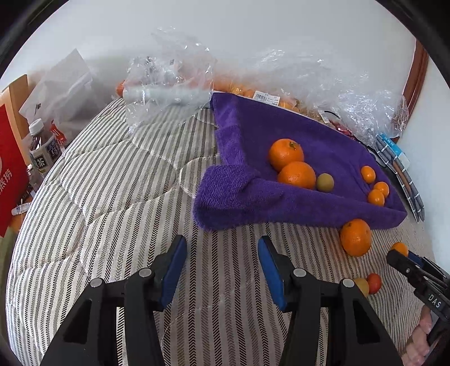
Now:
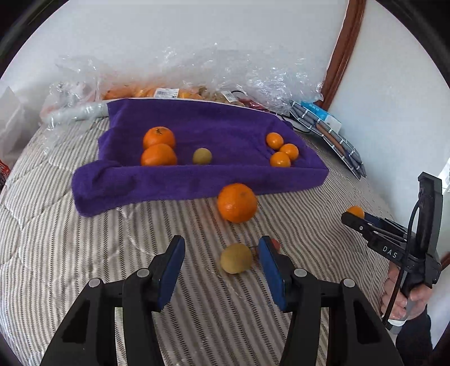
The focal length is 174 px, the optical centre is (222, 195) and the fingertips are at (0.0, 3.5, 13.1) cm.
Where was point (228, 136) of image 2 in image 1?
[331, 161]
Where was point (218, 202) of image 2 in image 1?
[343, 234]
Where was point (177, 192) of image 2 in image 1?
[312, 219]
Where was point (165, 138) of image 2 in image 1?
[299, 155]
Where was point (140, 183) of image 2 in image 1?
[283, 203]
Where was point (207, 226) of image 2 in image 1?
[332, 256]
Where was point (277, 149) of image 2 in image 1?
[370, 184]
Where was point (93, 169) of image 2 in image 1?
[236, 175]
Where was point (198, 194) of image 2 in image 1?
[328, 223]
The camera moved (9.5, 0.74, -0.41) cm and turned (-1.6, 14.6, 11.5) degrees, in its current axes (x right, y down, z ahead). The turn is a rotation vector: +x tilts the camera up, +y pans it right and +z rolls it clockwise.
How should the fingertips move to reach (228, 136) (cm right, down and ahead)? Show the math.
In image 1: (331, 161)
Lens distortion: too large to triangulate
Estimated depth: about 29.2 cm
Right of the camera: about 1.0 cm
Down from the camera: about -10.4 cm
From the fingertips = (right, down, depth) - fingertips = (1.0, -10.4, 29.2) - (0.0, 3.5, 13.1) = (1.0, -13.9, 16.1) cm
Between the fingers? no
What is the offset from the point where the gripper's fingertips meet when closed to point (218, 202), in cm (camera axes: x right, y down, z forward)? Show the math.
In image 1: (343, 234)
Lens distortion: too large to triangulate
Estimated depth: about 17.1 cm
Right of the camera = (x - centre x) * depth / focal length = (218 - 222) * 17.1 / 174 = -0.4 cm
Down from the camera = (y - centre y) * depth / focal length = (202 - 195) * 17.1 / 174 = 0.7 cm
From the fingertips = (right, down, depth) - fingertips = (-0.4, 0.7, 17.1) - (0.0, 3.5, 13.1) = (-0.4, -2.8, 4.0) cm
Between the fingers? no
